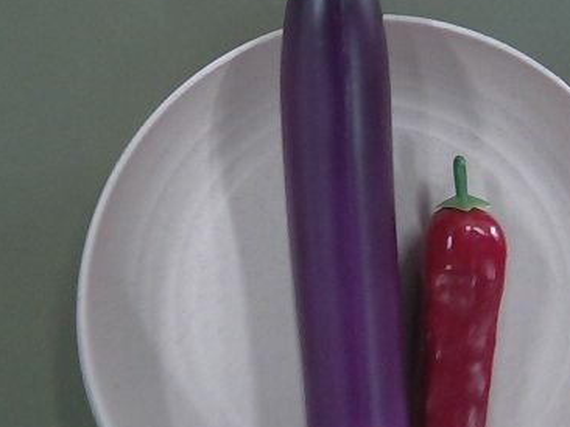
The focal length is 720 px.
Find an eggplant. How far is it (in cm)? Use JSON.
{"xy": [335, 50], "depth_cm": 24.7}
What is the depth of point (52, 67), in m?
0.302
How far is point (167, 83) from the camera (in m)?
0.305
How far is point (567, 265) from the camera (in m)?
0.302
